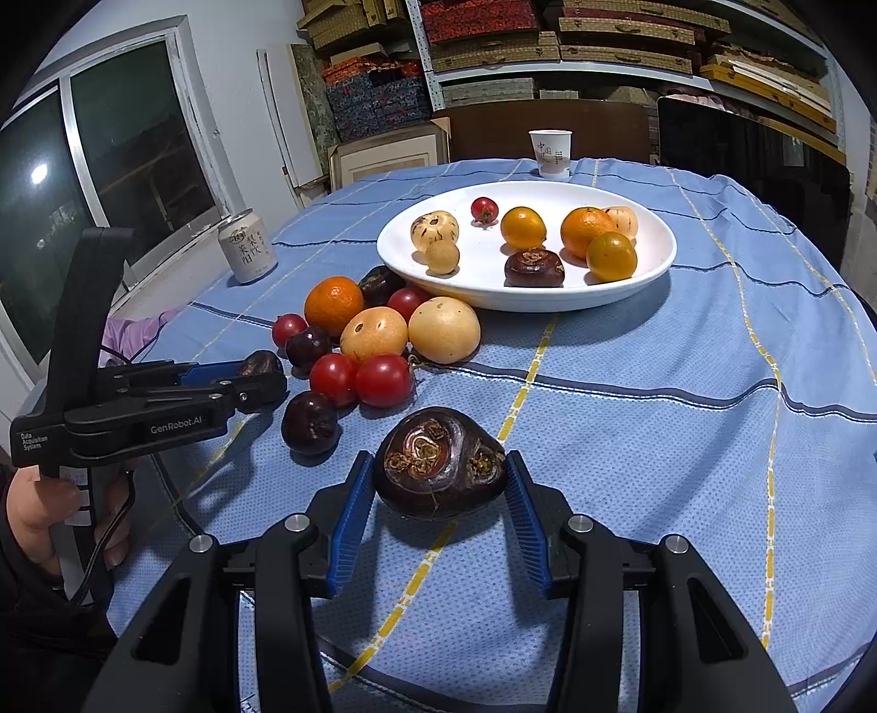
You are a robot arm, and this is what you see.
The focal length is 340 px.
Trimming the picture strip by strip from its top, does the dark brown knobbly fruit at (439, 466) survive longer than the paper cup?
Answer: Yes.
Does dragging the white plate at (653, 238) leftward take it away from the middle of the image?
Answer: No.
